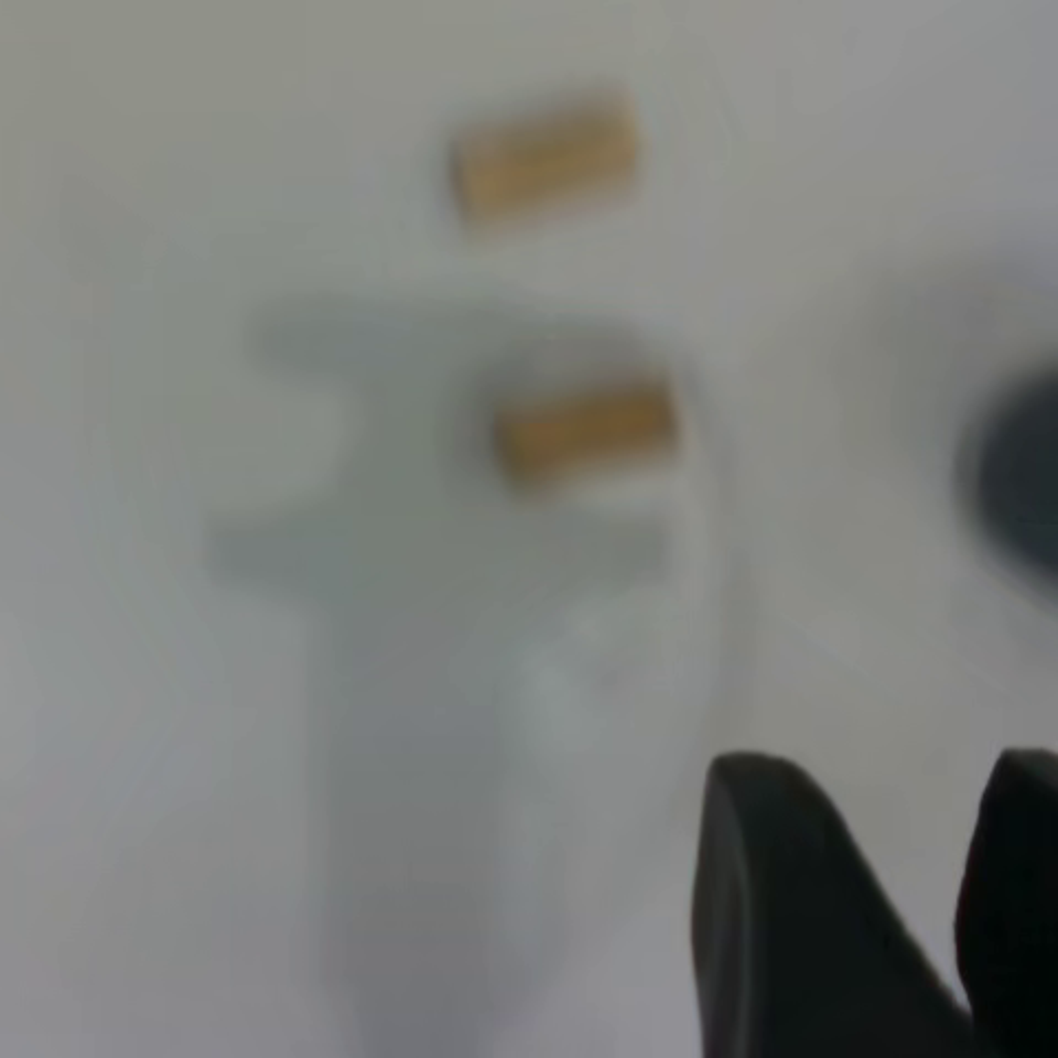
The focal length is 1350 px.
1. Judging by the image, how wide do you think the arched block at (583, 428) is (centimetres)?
2.5
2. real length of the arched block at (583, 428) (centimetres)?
6.2
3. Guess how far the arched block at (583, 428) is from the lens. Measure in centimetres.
47.2
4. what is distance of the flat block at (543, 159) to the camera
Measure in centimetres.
48.2
